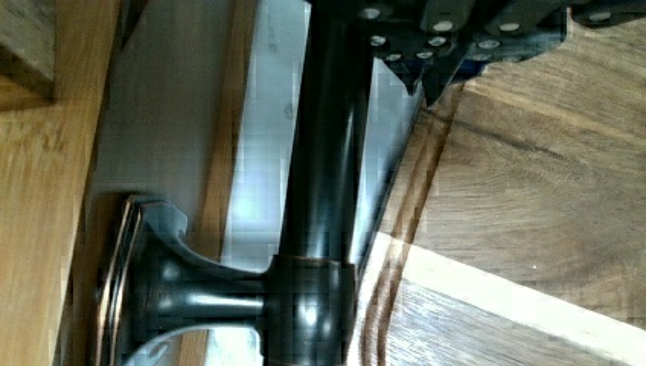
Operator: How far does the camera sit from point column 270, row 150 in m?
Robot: approximately 0.215 m
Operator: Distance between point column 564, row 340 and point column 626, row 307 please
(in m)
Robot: approximately 0.031 m
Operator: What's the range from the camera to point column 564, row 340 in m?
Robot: approximately 0.195 m
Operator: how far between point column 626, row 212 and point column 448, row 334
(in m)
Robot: approximately 0.093 m
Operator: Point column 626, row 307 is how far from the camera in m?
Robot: approximately 0.197 m
